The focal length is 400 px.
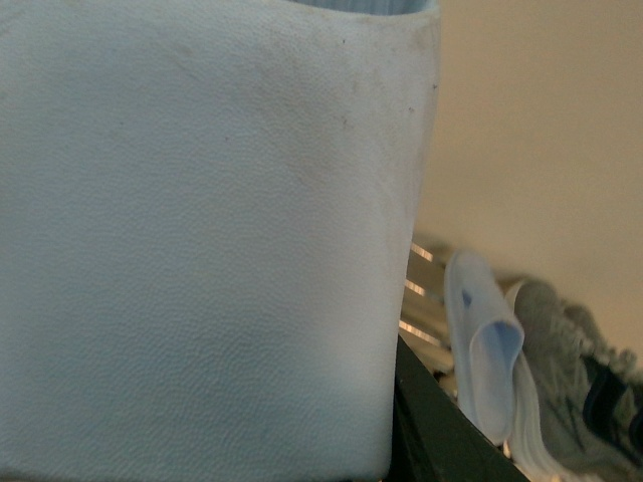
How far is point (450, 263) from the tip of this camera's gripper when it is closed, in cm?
46.8

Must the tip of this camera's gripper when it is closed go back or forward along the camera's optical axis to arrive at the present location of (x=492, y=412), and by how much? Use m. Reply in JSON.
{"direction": "forward", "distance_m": 0.344}

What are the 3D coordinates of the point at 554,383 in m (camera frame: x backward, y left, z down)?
(-0.468, -0.275, 0.161)

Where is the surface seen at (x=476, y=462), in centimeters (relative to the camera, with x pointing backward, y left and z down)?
(-5.9, -2.3, 3.2)

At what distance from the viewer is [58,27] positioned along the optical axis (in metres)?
0.06

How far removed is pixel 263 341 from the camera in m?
0.06

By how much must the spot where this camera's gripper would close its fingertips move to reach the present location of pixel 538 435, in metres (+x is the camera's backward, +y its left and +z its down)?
(-0.343, -0.234, 0.191)

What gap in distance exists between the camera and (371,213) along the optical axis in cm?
6.7

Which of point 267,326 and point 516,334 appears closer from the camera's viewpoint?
point 267,326

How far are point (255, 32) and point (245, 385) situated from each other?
0.05 m

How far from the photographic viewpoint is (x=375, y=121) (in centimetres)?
6.6

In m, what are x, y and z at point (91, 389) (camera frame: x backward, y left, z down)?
(-0.058, 0.034, 0.021)

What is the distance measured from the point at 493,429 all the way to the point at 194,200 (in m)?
0.49

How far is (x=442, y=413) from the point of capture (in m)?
0.07

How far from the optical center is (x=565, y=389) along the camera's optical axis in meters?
0.46

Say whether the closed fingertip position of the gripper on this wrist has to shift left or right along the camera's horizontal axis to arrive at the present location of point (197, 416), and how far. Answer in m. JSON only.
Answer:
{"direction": "left", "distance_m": 0.027}

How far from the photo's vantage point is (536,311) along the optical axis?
0.55 meters

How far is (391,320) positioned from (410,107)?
3.8cm

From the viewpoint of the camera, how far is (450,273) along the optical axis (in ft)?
1.72

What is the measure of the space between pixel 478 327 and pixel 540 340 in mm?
113

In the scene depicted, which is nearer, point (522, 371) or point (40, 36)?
point (40, 36)

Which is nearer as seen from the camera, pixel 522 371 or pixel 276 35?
pixel 276 35

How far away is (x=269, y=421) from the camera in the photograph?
59 millimetres

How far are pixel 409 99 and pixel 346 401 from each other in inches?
2.08
